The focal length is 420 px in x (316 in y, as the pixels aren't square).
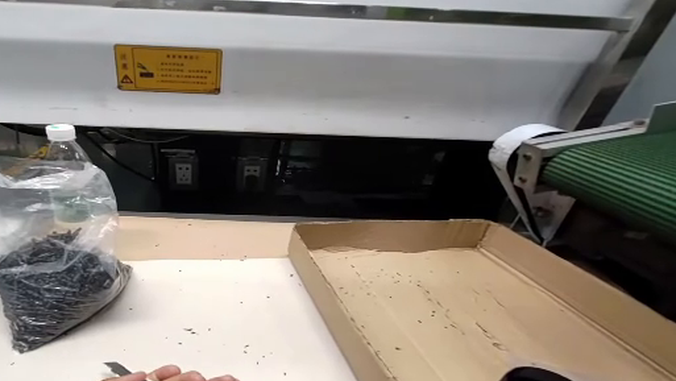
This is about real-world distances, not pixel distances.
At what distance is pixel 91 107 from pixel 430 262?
0.591 m

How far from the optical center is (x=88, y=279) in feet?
1.231

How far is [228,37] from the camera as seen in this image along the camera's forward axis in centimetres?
55.1

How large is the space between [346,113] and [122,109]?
34.0 centimetres

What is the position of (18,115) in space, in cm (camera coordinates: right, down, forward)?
(-49.9, -16.3, 57.3)

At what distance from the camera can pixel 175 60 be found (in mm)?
563

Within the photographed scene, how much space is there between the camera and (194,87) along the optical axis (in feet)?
1.947

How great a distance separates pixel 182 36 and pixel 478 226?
1.821ft

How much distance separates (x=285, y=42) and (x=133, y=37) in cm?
20.2

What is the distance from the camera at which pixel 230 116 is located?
0.638 meters

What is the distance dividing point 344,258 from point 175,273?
242mm

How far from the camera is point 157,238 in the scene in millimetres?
597

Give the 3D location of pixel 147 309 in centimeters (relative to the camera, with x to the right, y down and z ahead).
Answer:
(-21.6, 18.1, 43.2)

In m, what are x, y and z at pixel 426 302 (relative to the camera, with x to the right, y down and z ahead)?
(0.107, 0.186, 0.547)

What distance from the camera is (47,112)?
22.82 inches

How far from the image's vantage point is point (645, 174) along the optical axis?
47.9 cm

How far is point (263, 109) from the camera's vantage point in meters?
0.639
